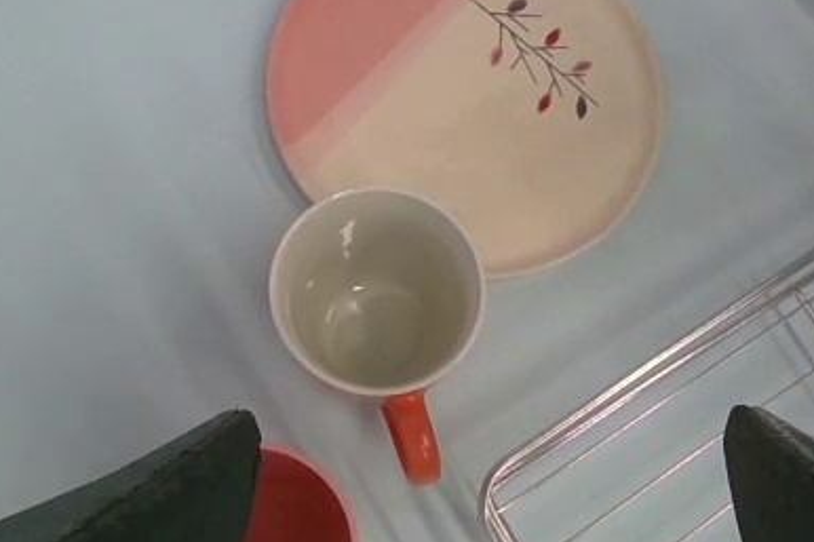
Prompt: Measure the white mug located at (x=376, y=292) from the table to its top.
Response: I'd say 9.1 cm.

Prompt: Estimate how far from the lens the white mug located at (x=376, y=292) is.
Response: The depth is 41.0 cm.

